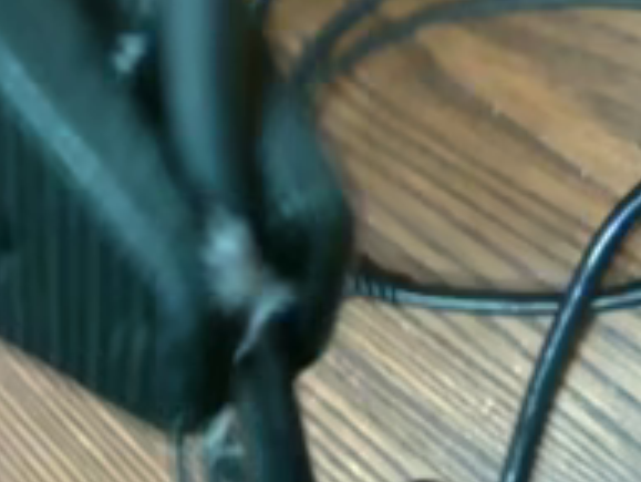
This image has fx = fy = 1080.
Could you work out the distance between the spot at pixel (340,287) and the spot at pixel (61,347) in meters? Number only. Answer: 0.019
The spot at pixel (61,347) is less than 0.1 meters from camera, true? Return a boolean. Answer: True
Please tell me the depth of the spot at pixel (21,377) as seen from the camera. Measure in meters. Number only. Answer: 0.294
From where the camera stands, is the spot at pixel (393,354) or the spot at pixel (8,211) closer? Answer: spot at pixel (8,211)
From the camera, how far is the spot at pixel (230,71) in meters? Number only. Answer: 0.061
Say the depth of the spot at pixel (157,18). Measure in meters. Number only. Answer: 0.063
